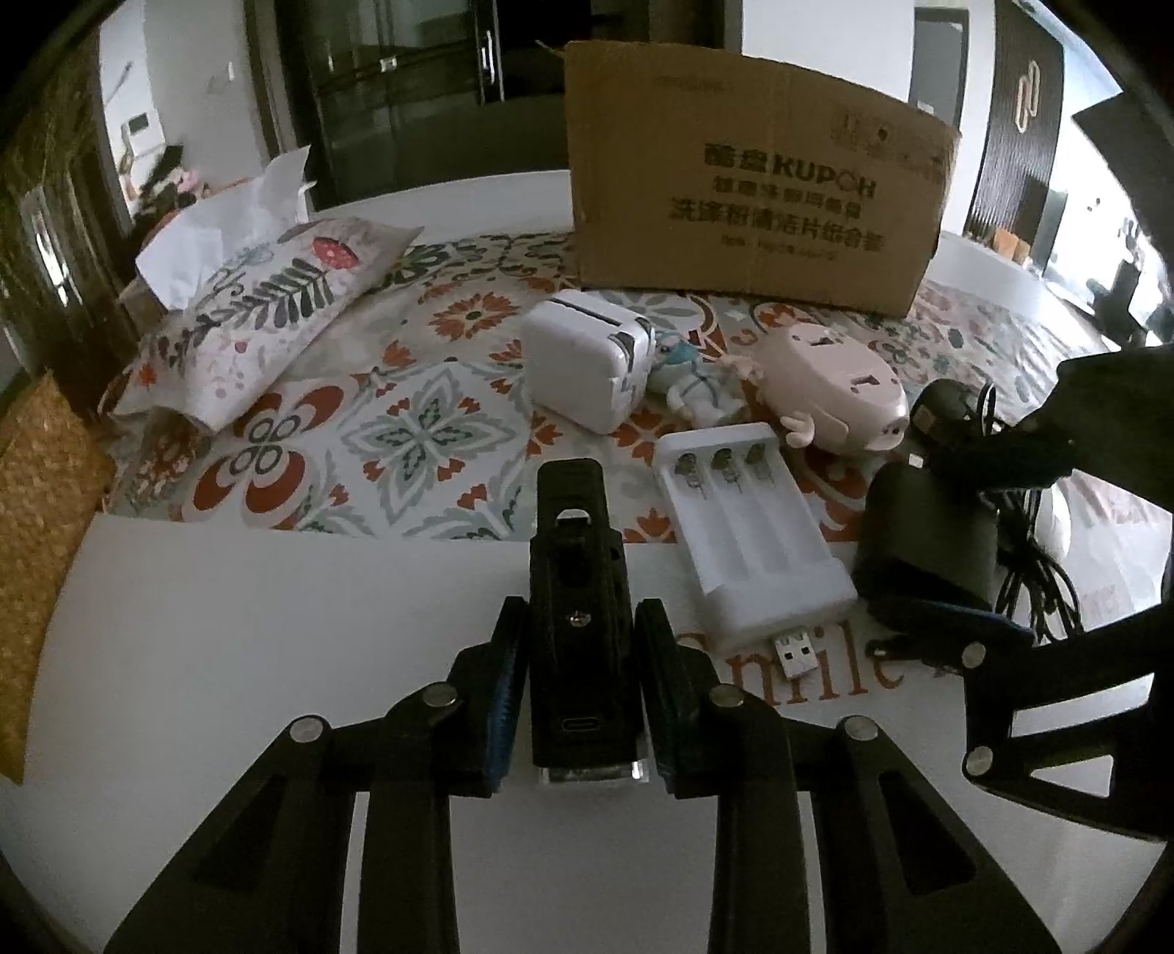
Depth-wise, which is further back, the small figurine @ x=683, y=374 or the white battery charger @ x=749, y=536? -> the small figurine
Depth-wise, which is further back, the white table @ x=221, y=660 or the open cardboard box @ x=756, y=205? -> the open cardboard box
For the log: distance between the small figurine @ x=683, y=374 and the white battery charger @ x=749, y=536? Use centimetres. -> 6.9 centimetres
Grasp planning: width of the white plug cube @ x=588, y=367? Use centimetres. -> 5.1 centimetres
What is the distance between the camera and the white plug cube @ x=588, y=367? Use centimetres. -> 14.8 centimetres
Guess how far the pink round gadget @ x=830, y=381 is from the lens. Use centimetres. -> 13.8 centimetres
